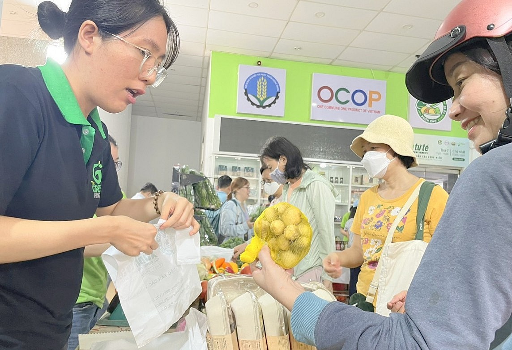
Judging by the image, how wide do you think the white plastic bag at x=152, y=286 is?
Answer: 0.25 m
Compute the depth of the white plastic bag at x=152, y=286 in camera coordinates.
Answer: 1.15 m
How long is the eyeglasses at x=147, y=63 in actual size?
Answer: 0.16 m
